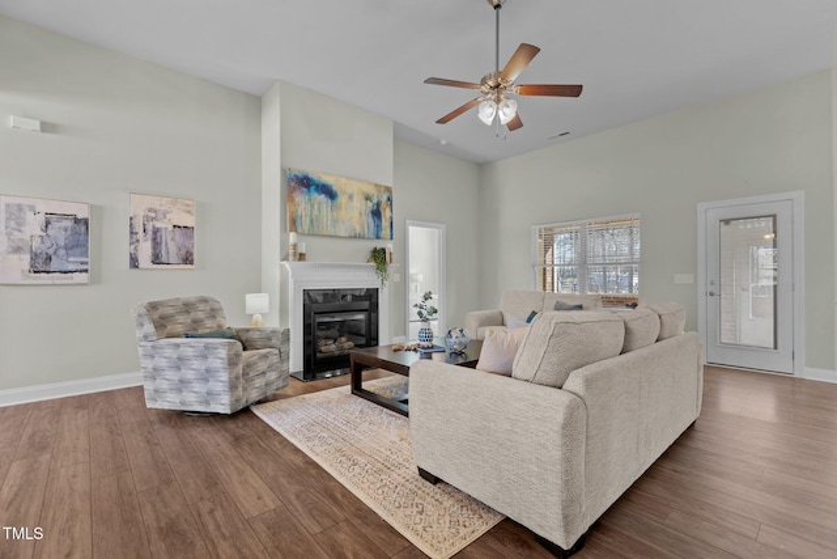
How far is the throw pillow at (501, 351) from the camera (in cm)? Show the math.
Edge pixels: (507, 328), (495, 374)
Actual size ≈ 23.9 cm
Size in the image = sqrt((507 - 495)^2 + (374 - 328)^2) = 48 px
Focal length ≈ 390 px
Distance from the camera = focal length * actual size / size in the image = 390 * 23.9 / 48 = 194.2 cm
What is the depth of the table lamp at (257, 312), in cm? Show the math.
Edge pixels: (257, 293), (257, 327)
Actual size ≈ 37.5 cm
Size in the image = 327 - 293 = 34 px
Distance from the camera = focal length * actual size / size in the image = 390 * 37.5 / 34 = 430.1 cm
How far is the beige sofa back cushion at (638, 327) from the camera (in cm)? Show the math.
Edge pixels: (636, 308), (642, 347)
Actual size ≈ 22.0 cm
Size in the image = sqrt((642 - 636)^2 + (347 - 308)^2) = 39 px
Distance from the camera = focal length * actual size / size in the image = 390 * 22.0 / 39 = 220.0 cm
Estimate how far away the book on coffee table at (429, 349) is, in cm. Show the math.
Edge pixels: (416, 350), (445, 348)
Actual size ≈ 26.2 cm
Size in the image = sqrt((445 - 416)^2 + (350 - 348)^2) = 29 px
Distance from the camera = focal length * actual size / size in the image = 390 * 26.2 / 29 = 352.3 cm
